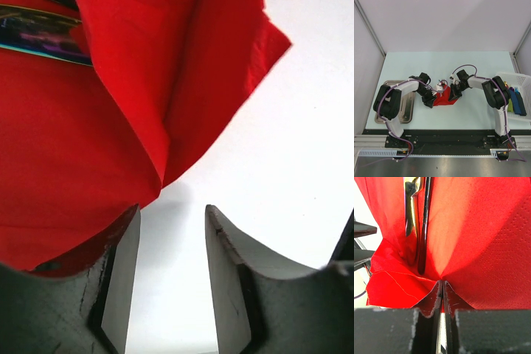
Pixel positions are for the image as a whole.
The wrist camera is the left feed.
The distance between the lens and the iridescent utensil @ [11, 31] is 116 millimeters.
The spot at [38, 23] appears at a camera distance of 118 millimeters.
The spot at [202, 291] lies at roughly 203 millimeters from the camera.
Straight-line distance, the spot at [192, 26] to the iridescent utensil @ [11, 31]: 77 millimeters.
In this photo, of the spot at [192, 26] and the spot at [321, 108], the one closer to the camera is the spot at [192, 26].
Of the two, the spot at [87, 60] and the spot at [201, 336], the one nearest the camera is the spot at [87, 60].
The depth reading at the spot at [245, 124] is 168 millimeters.
